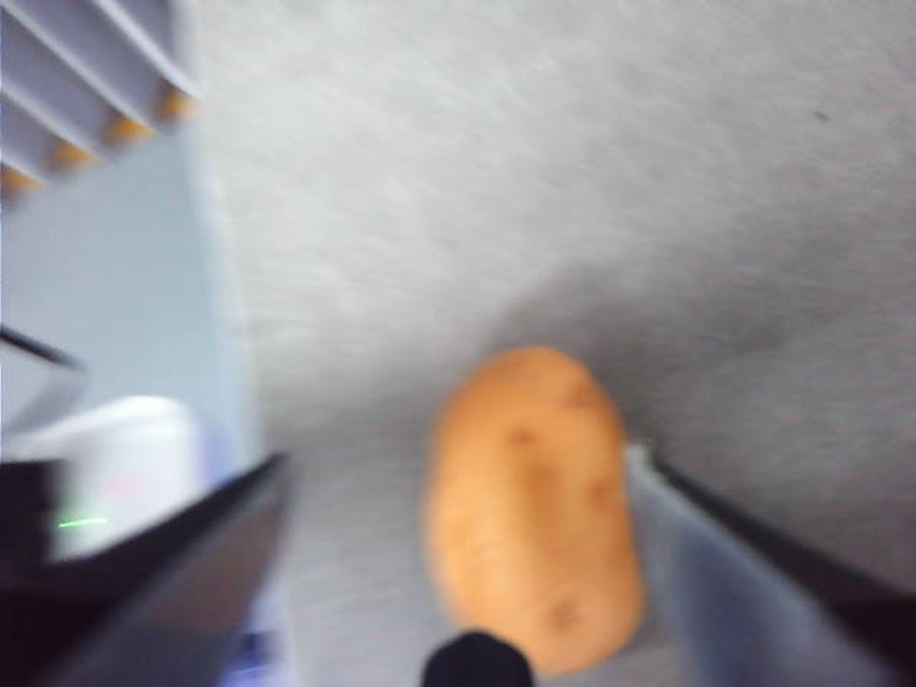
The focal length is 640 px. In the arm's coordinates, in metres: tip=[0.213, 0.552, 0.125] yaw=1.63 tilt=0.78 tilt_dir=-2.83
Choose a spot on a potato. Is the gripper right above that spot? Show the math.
Potato: at (533, 507)
Where the gripper would land: (499, 491)
Error right in the picture ≈ 0.009 m
Error up in the picture ≈ -0.004 m
Picture right, in the arm's axes = (cos(yaw), sin(yaw)) = (cos(1.63), sin(1.63)) = (-0.059, 0.998)
Picture up, in the arm's axes = (-sin(yaw), cos(yaw)) = (-0.998, -0.059)
Move = error right × picture right + error up × picture up = 0.009 × (-0.059, 0.998) + (-0.004) × (-0.998, -0.059) = (0.003, 0.009) m
New position = tip + move = (0.213, 0.552) + (0.003, 0.009) = (0.216, 0.561) m
Distance to move = √(0.003² + 0.009²) = 0.009 m
Lined up (within 0.02 m)? 0.009 < 0.02, so yes
